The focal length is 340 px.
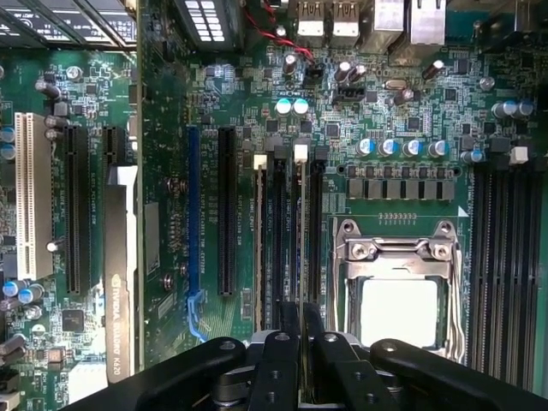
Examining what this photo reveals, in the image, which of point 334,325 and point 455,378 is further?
point 334,325

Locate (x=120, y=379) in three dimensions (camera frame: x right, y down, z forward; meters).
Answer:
(-0.055, 0.061, 0.120)

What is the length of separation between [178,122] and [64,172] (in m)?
0.074

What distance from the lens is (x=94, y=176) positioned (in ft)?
0.607

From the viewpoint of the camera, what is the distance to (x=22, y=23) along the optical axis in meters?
0.158

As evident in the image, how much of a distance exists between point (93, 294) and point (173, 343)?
6.5cm

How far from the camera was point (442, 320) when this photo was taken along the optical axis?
0.619ft

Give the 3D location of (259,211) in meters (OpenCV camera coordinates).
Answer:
(-0.006, 0.001, 0.161)

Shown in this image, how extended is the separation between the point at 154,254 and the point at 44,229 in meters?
0.091

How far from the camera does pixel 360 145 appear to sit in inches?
7.04

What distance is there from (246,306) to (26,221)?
0.123 meters

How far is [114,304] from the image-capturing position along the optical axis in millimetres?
119

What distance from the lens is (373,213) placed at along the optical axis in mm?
189

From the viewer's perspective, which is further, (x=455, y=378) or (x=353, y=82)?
(x=353, y=82)

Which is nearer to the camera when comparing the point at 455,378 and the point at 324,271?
the point at 455,378

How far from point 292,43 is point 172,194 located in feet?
0.343

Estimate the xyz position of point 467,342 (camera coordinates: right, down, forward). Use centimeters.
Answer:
(11.3, 7.7, 19.3)

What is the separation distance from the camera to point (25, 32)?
16.6 cm

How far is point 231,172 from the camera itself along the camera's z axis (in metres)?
0.183

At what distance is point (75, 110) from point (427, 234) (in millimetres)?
207

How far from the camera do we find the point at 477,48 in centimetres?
18.7
